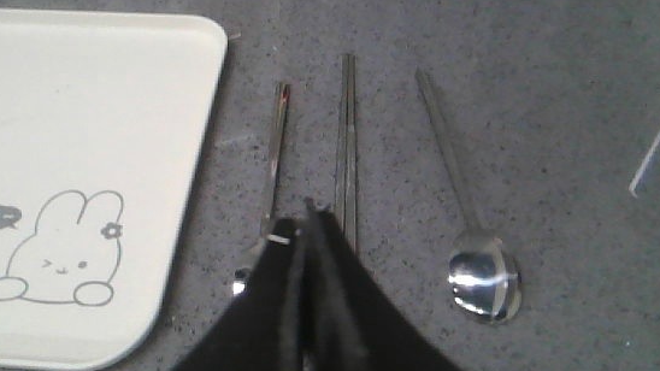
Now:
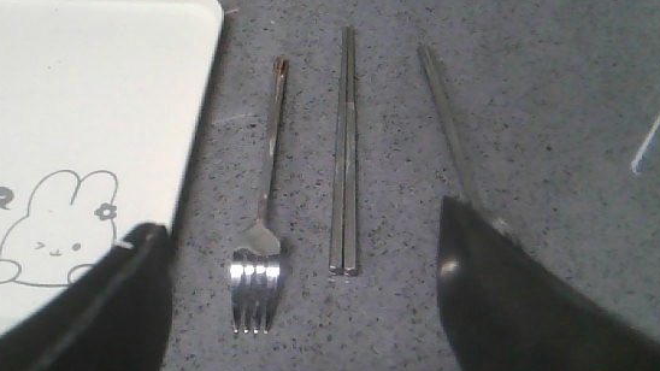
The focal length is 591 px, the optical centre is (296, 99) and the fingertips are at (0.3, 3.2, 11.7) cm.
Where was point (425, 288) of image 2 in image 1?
[424, 305]
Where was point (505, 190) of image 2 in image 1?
[501, 211]
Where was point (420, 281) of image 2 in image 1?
[419, 298]
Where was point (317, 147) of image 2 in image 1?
[318, 168]
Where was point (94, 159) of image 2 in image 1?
[101, 180]
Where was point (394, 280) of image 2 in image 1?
[393, 297]
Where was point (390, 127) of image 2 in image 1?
[390, 149]
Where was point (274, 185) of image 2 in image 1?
[276, 205]
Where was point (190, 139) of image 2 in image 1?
[195, 160]
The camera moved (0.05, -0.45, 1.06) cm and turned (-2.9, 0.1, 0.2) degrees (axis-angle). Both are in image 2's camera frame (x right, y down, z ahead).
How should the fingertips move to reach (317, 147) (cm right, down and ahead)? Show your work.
Same point in image 1: (318, 168)
Lens distortion: small
Without the rotation = (318, 168) rotated by (2.9, -0.1, -0.2) degrees = (317, 138)
Parallax in y = 138 − 147 = -9 px, too small to triangulate
Depth by eye ≈ 35.4 cm
Right of the camera = (x − centre x) × depth / focal length = (317 − 296) × 35.4 / 591 = 1.3 cm
Down from the camera = (y − centre y) × depth / focal length = (147 − 99) × 35.4 / 591 = 2.9 cm
Offset = (right, down, depth) − fingertips = (1.3, 2.9, 35.4) − (0.3, 3.2, 11.7) = (1.0, -0.3, 23.7) cm
If I closed now, would that point be between the fingertips? no
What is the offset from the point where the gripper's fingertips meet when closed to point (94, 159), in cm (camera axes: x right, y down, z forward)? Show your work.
Same point in image 1: (101, 180)
Lens distortion: small
Without the rotation = (101, 180) rotated by (2.9, -0.1, -0.2) degrees = (101, 150)
Parallax in y = 150 − 159 = -9 px, too small to triangulate
Depth by eye ≈ 35.1 cm
Right of the camera = (x − centre x) × depth / focal length = (94 − 296) × 35.1 / 591 = -12.0 cm
Down from the camera = (y − centre y) × depth / focal length = (159 − 99) × 35.1 / 591 = 3.6 cm
Offset = (right, down, depth) − fingertips = (-12.0, 3.6, 35.1) − (0.3, 3.2, 11.7) = (-12.3, 0.4, 23.4) cm
If I closed now, would that point be between the fingertips? no
